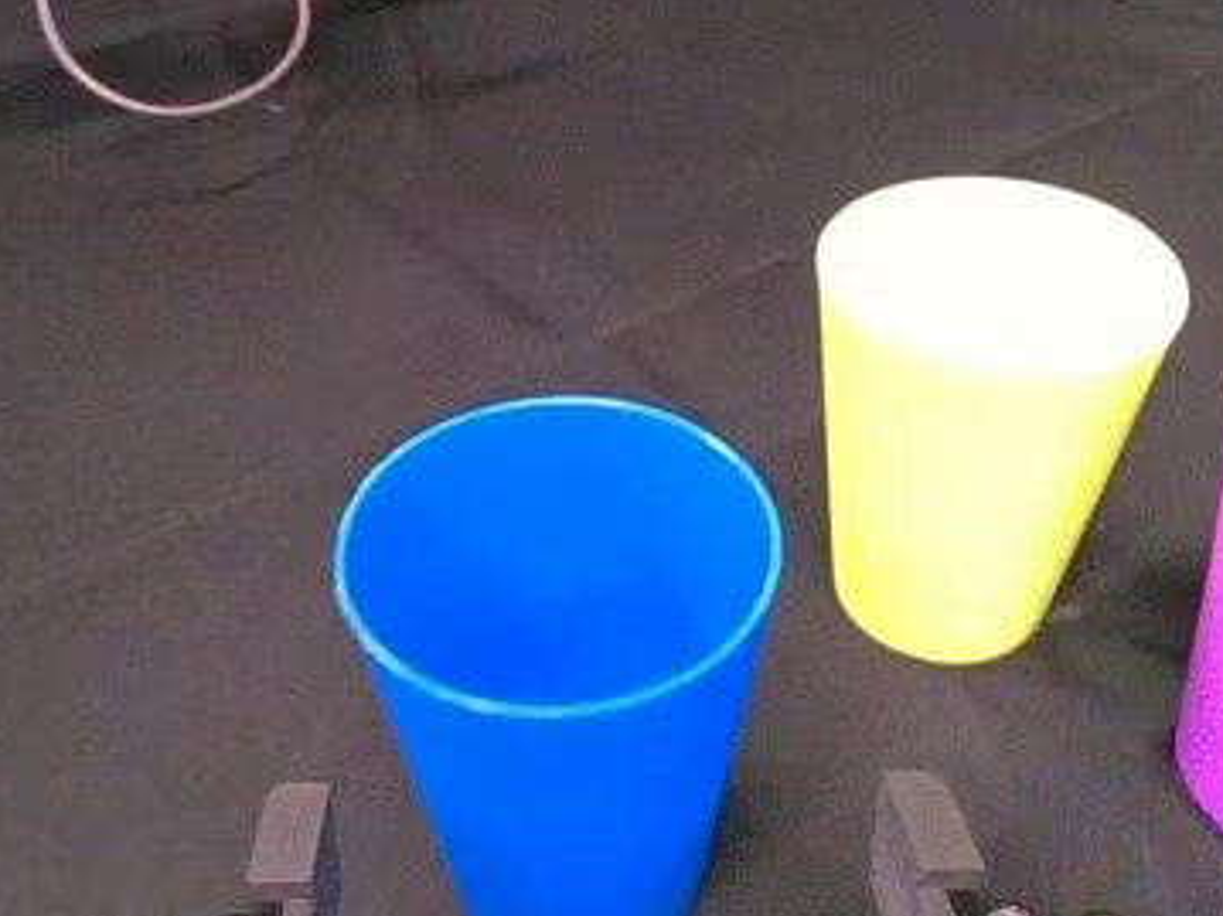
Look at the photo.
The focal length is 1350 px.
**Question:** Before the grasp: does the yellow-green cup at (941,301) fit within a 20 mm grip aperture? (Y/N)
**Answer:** N

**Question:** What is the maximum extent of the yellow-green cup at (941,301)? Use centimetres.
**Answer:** It measures roughly 9.4 cm.

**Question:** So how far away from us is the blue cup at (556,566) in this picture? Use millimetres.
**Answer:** About 236 mm from the camera.

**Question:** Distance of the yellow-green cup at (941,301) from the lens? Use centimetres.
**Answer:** Maybe 24.8 cm.

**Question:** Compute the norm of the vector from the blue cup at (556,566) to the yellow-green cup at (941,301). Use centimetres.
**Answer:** That's roughly 8.7 cm.

